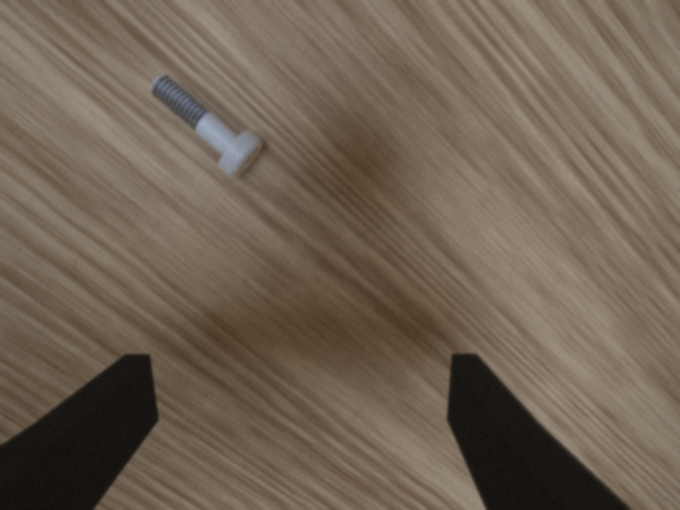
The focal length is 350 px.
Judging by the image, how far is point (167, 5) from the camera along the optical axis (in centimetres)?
10.8

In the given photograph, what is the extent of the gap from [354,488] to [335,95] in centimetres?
16.0

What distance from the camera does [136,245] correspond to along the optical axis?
0.13 meters

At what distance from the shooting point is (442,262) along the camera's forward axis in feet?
0.43

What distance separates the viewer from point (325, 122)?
0.387 feet

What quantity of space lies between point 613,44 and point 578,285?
83mm

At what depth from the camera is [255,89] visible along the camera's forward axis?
11.5 cm

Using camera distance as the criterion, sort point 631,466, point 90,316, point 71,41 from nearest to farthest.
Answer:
point 71,41, point 90,316, point 631,466

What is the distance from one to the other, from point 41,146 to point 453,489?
20.9 cm

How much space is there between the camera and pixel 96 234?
124mm

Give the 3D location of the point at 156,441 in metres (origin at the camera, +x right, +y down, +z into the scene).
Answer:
(-0.075, 0.077, 0.146)

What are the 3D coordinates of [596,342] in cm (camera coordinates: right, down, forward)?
(10.4, 3.5, 14.3)

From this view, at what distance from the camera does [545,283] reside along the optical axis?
0.445 feet

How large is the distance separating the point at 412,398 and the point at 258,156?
0.11 meters

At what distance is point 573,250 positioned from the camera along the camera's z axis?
13.3 centimetres

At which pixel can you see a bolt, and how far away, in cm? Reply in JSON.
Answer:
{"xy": [208, 126], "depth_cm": 10.6}

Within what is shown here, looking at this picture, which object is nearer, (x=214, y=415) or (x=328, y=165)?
(x=328, y=165)
